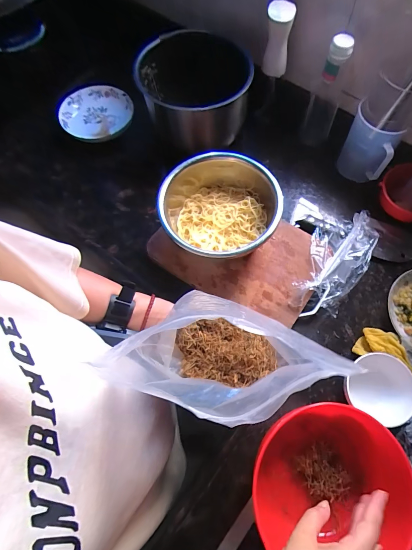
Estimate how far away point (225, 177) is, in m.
0.484
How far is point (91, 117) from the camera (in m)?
0.681
